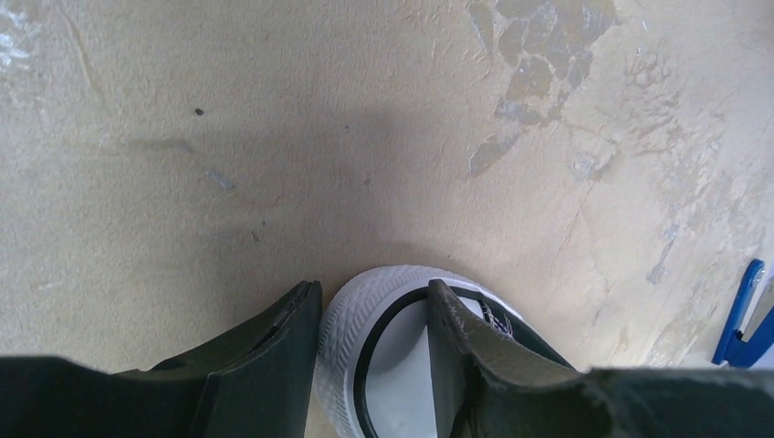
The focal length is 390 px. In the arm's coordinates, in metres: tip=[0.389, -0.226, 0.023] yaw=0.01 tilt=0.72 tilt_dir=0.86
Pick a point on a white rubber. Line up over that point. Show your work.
White rubber: at (346, 338)
Spot straight below the gripper: (372, 289)
Gap right in the image: about -0.016 m
Gap up in the image: about -0.011 m
Image right, in the arm's axes = (cos(yaw), sin(yaw)) = (cos(0.01), sin(0.01)) = (1.000, 0.010)
Image up, in the arm's axes = (-sin(yaw), cos(yaw)) = (-0.010, 1.000)
Move = gap right * image right + gap up * image up = -0.016 * (1.000, 0.010) + (-0.011) * (-0.010, 1.000) = (-0.016, -0.011) m
Goal = tip + move = (0.389, -0.226) + (-0.016, -0.011) = (0.373, -0.237) m
Length of the move = sqrt((-0.016)^2 + (-0.011)^2) = 0.019 m
Lined up already (within 0.02 m)? 0.019 < 0.02, so yes
